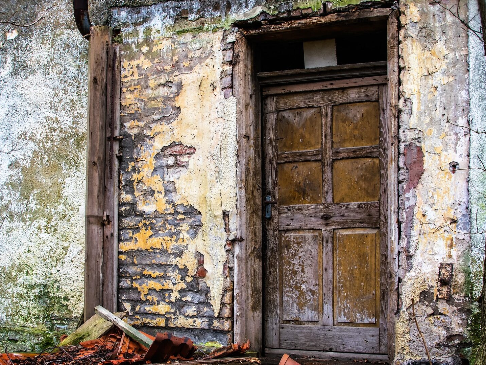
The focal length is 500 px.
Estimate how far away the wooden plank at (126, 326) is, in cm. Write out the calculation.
Edges: (94, 307), (151, 344)
Physical span ~ 46.4 cm
Span in the image = sqrt((151 - 94)**2 + (344 - 307)**2) = 68 px
Distance = focal length * physical span / span in the image = 500 * 46.4 / 68 = 341.2 cm
